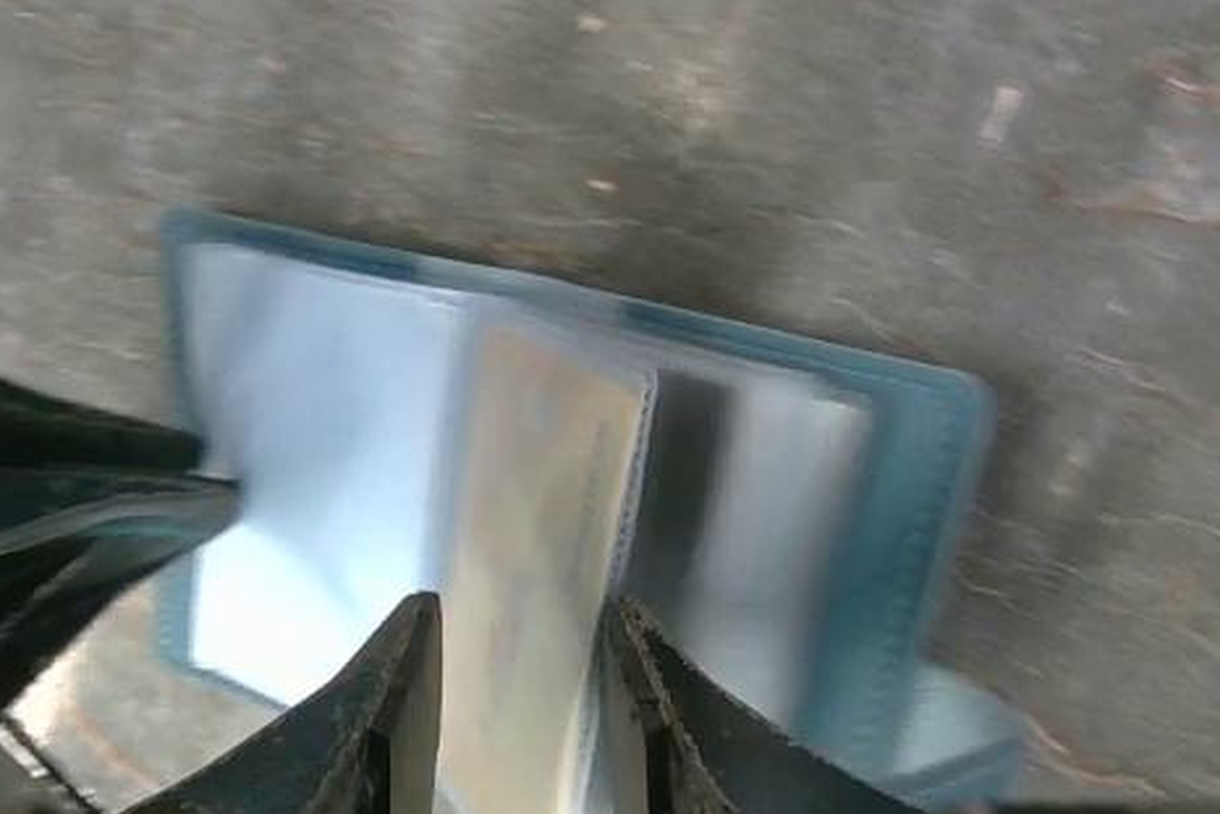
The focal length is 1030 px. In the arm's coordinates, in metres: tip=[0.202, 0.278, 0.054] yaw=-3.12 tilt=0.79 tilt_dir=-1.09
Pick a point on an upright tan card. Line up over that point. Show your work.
Upright tan card: pixel (543, 574)
Spot straight below the gripper: (549, 597)
Offset right in the picture ≈ -0.002 m
Offset up in the picture ≈ 0.004 m
Picture right, in the arm's axes = (cos(yaw), sin(yaw)) = (cos(-3.12), sin(-3.12)) = (-1.000, -0.022)
Picture up, in the arm's axes = (-sin(yaw), cos(yaw)) = (0.022, -1.000)
Move = offset right × picture right + offset up × picture up = -0.002 × (-1.000, -0.022) + 0.004 × (0.022, -1.000) = (0.002, -0.004) m
New position = tip + move = (0.202, 0.278) + (0.002, -0.004) = (0.204, 0.274) m
Distance to move = √(0.002² + (-0.004)²) = 0.004 m
Lined up already (within 0.02 m)? 0.004 < 0.02, so yes
